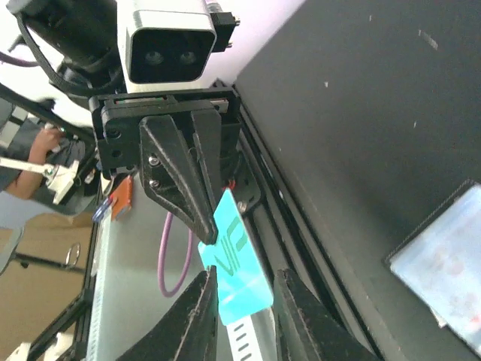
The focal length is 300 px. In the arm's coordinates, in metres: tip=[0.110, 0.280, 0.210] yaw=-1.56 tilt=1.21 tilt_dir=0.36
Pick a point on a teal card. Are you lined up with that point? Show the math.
Teal card: pixel (244, 287)
Where the gripper would land if lowered vertically: (428, 344)
Offset right in the picture ~ -0.024 m
Offset up in the picture ~ 0.008 m
Picture right, in the arm's axes = (cos(yaw), sin(yaw)) = (cos(-1.56), sin(-1.56)) = (0.011, -1.000)
Picture up, in the arm's axes = (-sin(yaw), cos(yaw)) = (1.000, 0.011)
Move = offset right * picture right + offset up * picture up = -0.024 * (0.011, -1.000) + 0.008 * (1.000, 0.011) = (0.008, 0.024) m
Target = tip + move = (0.110, 0.280) + (0.008, 0.024) = (0.118, 0.304) m
Length of the move = sqrt(0.008**2 + 0.024**2) = 0.025 m
Lined up (within 0.02 m)? 0.025 >= 0.02, so no
